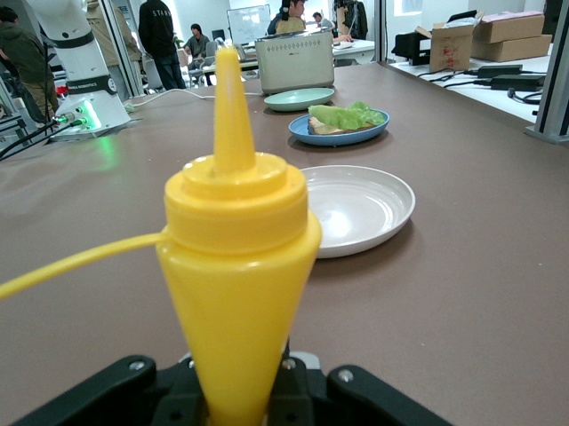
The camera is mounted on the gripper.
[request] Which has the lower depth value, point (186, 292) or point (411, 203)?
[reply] point (186, 292)
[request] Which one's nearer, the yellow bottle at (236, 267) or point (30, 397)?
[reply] yellow bottle at (236, 267)
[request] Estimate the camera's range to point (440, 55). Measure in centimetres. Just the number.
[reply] 119.1
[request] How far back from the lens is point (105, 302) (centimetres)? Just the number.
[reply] 32.1
